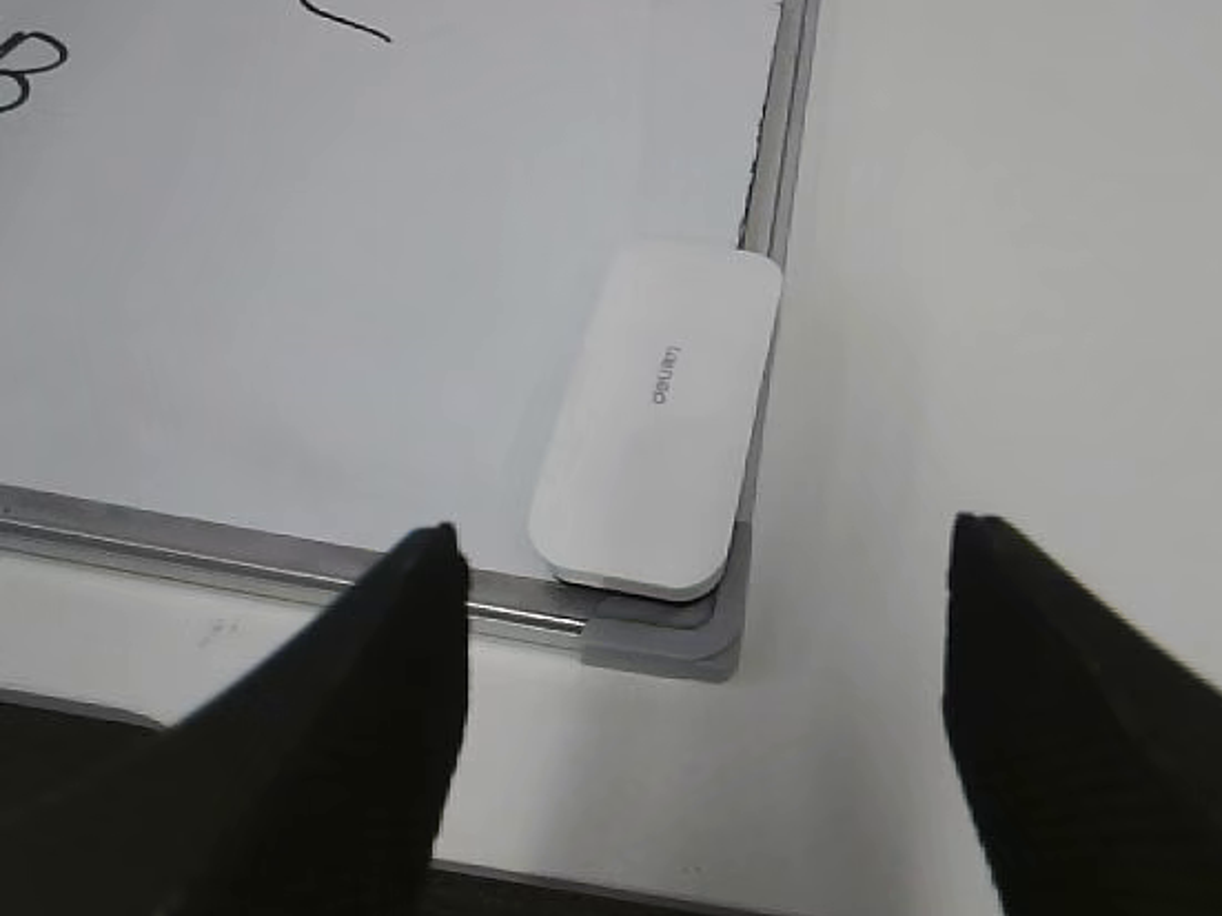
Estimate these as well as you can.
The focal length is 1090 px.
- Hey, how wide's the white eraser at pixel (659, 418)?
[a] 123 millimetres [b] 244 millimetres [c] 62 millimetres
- c
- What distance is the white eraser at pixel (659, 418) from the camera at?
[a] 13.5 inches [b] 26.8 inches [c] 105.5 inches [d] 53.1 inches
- a
